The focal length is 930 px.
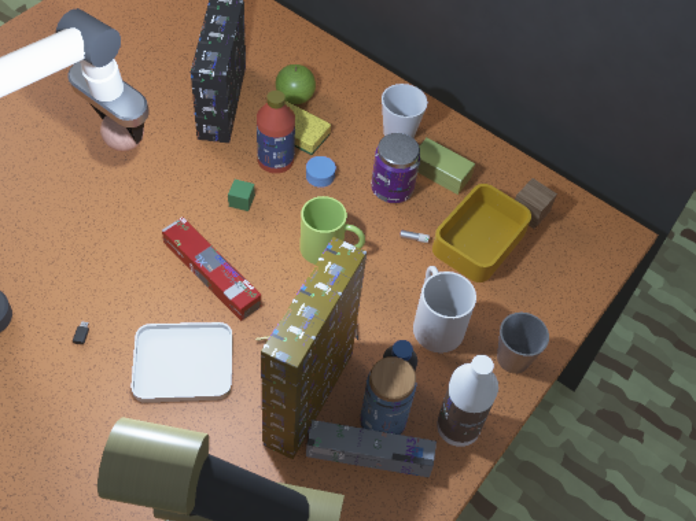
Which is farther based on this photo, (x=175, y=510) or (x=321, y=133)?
(x=321, y=133)

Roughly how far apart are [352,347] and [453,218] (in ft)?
1.032

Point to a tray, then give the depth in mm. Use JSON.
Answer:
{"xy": [481, 232], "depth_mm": 1632}

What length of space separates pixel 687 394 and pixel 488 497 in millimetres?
608

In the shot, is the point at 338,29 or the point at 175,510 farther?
the point at 338,29

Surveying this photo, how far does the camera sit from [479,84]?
1807 millimetres

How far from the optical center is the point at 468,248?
1610mm

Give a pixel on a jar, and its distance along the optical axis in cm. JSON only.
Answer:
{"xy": [389, 395], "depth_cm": 128.1}

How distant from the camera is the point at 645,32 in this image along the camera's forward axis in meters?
1.478

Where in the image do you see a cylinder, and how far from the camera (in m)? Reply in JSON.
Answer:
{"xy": [320, 172], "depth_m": 1.656}

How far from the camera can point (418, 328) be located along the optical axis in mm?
1481

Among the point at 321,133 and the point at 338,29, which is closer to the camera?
the point at 321,133

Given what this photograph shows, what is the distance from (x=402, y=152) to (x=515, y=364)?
0.409m

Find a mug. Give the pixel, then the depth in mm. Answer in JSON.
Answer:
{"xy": [323, 218], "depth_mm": 1582}

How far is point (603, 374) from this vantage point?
7.679ft

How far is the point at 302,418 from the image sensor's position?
1313mm

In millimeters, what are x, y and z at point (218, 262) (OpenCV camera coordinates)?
(-207, 3, 1519)

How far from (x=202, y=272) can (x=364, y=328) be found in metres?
0.275

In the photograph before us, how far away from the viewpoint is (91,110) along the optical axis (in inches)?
68.20

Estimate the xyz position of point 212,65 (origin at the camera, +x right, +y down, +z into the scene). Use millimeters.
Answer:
(-228, -329, 1579)

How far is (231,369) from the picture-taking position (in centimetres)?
143.9
